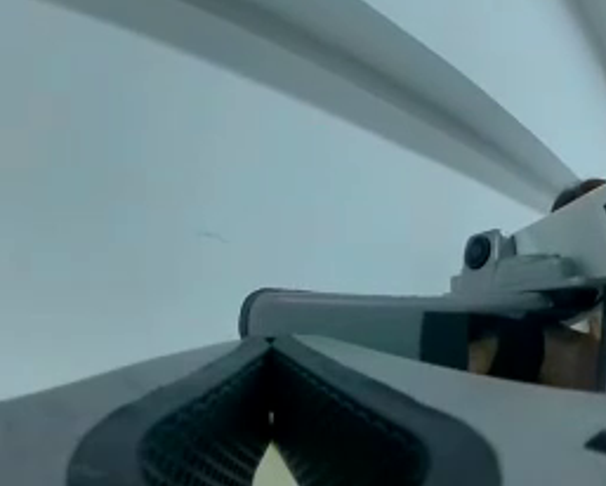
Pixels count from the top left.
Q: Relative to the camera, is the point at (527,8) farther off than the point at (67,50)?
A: Yes
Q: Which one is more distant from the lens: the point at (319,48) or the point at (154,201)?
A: point at (319,48)
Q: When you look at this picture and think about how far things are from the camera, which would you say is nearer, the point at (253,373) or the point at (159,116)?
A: point at (253,373)
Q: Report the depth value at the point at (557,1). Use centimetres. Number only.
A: 147.5
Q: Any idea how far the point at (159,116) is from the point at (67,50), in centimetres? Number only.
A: 17.3
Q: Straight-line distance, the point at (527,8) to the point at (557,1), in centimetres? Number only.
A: 75.2
